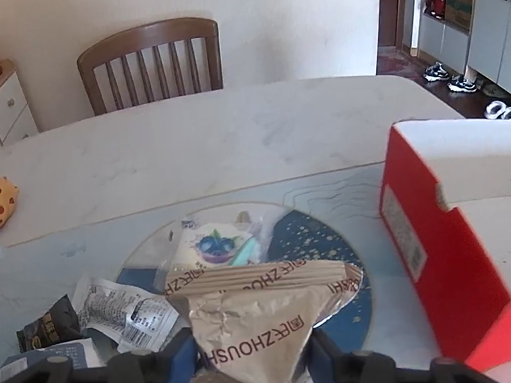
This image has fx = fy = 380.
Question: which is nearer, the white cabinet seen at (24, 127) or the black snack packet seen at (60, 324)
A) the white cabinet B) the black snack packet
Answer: B) the black snack packet

